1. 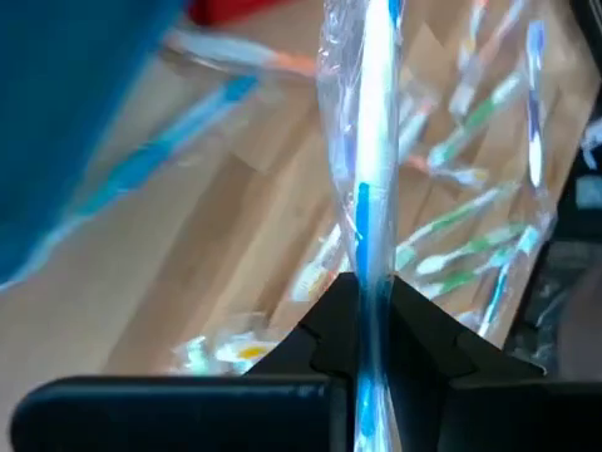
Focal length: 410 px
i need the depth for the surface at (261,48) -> 26.2 cm
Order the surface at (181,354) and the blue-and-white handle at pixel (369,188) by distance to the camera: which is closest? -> the blue-and-white handle at pixel (369,188)
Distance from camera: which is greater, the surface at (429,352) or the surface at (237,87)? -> the surface at (237,87)
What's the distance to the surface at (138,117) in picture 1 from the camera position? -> 23.0 cm
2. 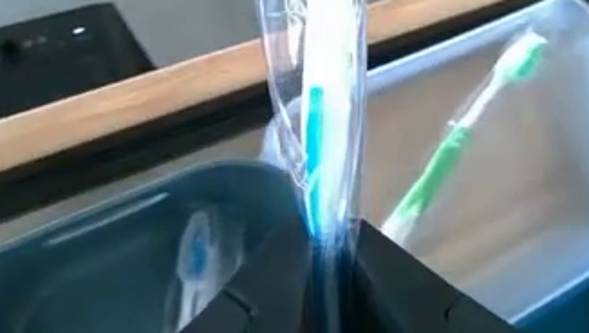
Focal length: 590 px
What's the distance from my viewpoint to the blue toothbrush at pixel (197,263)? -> 26.1 cm
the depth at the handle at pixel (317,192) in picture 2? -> 8.6 cm
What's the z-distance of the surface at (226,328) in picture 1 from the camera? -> 27.2 cm
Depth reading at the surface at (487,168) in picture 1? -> 40.8 cm
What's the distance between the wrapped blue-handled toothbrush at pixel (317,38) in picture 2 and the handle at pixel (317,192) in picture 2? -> 2.3 cm
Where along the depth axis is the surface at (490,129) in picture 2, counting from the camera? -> 34.4 cm
